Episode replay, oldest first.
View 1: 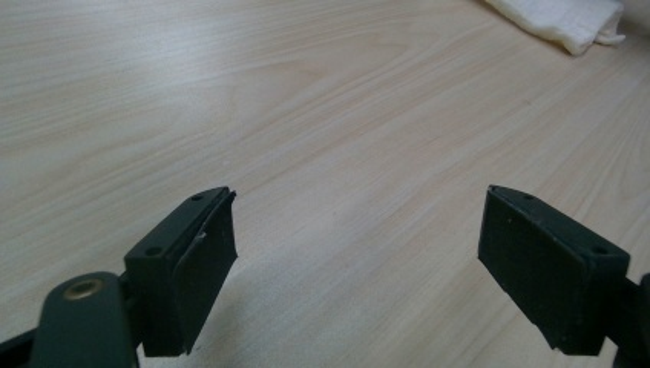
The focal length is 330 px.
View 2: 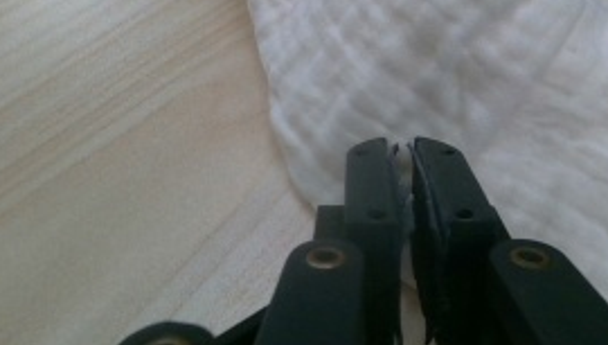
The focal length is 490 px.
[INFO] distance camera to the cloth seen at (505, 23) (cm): 9.7
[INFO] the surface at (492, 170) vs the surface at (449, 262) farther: surface at (492, 170)
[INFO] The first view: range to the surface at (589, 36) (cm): 28.5
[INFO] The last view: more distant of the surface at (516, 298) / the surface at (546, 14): surface at (546, 14)
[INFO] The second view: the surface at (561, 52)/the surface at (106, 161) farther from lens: surface at (106, 161)
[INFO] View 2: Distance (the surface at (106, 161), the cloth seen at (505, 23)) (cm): 9.9
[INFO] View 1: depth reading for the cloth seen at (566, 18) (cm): 29.1
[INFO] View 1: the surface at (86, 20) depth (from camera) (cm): 19.5
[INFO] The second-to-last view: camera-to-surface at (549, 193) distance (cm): 18.5
